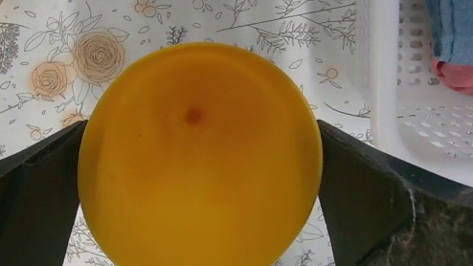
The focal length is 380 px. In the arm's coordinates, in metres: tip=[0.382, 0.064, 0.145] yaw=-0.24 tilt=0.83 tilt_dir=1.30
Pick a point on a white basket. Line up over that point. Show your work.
White basket: at (443, 131)
Spot straight below the gripper: (199, 127)
Error right in the image ≈ 0.154 m
Error up in the image ≈ -0.016 m
Image right, in the arm's axes = (cos(yaw), sin(yaw)) = (cos(-0.24), sin(-0.24)) = (0.971, -0.238)
Image up, in the arm's axes = (-sin(yaw), cos(yaw)) = (0.238, 0.971)
Move = error right × image right + error up × image up = 0.154 × (0.971, -0.238) + (-0.016) × (0.238, 0.971) = (0.146, -0.052) m
New position = tip + move = (0.382, 0.064) + (0.146, -0.052) = (0.528, 0.012) m
Distance to move = √(0.146² + (-0.052)²) = 0.155 m
Lined up before the move (within 0.02 m)? 0.155 ≥ 0.02, so no
